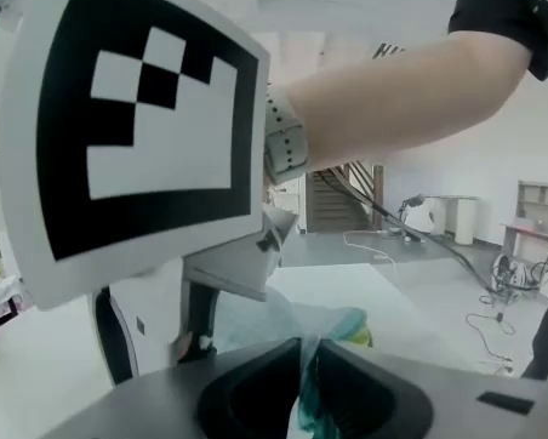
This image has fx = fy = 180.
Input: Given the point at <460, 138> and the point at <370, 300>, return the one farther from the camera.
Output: the point at <460, 138>
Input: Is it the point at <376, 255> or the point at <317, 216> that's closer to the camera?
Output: the point at <376, 255>
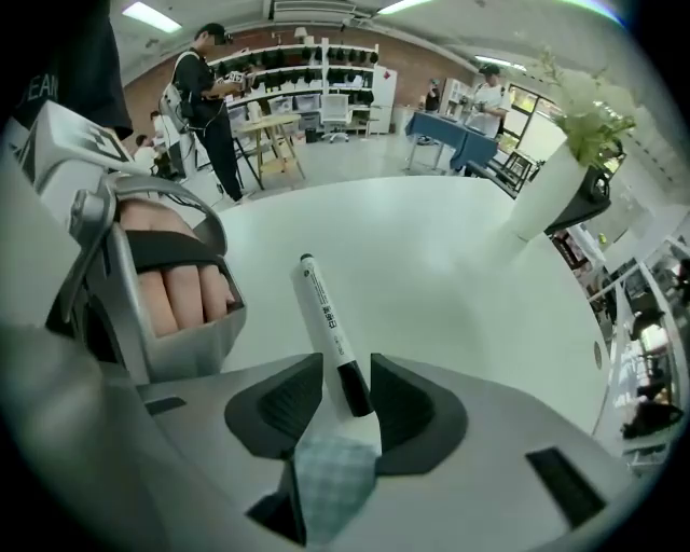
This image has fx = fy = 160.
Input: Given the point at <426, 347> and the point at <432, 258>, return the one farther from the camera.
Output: the point at <432, 258>
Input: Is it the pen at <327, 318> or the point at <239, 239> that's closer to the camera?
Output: the pen at <327, 318>
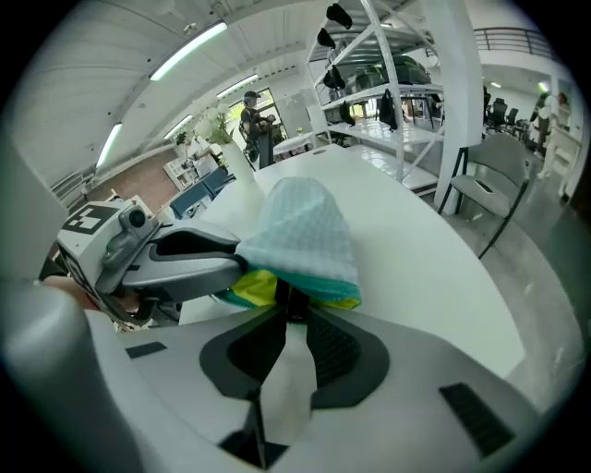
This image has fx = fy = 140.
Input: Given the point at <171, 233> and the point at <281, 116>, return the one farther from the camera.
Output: the point at <281, 116>
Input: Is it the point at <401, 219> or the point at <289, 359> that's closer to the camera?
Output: the point at <289, 359>
